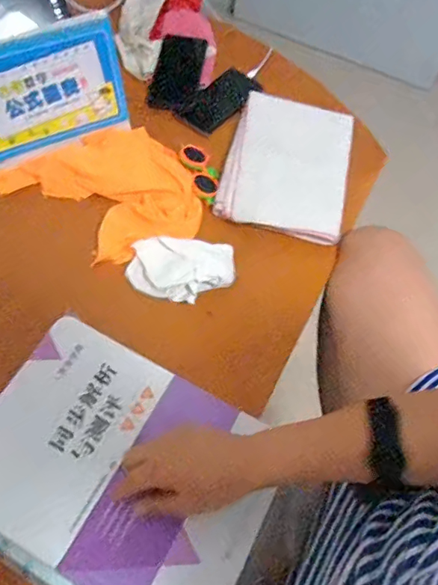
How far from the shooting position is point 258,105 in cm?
71.3

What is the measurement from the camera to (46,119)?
24.76 inches

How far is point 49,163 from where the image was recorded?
2.155 feet

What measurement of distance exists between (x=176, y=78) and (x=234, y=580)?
706 mm

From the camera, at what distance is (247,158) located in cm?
66.9

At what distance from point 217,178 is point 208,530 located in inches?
18.04

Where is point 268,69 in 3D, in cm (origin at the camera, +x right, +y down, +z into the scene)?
(8.3, -37.3, 78.3)

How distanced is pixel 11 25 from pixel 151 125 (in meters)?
0.265

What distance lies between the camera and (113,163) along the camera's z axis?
672mm

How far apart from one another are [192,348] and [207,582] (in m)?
0.254

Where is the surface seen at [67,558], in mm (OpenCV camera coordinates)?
(-139, 243, 427)

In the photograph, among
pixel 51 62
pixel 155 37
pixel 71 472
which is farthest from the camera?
pixel 155 37

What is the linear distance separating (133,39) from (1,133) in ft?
1.000

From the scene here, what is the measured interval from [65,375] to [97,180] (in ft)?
0.962

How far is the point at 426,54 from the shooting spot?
690 mm

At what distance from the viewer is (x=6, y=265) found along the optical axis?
0.602 meters

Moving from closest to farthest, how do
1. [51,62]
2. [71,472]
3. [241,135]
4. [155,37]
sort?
[71,472], [51,62], [241,135], [155,37]

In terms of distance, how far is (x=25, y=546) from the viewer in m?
0.428

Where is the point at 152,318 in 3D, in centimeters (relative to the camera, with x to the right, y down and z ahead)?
(-8.5, 3.3, 59.8)

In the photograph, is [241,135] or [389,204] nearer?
[389,204]

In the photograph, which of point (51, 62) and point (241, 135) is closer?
point (51, 62)

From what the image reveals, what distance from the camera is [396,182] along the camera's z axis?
1.966ft

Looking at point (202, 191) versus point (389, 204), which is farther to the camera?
point (202, 191)
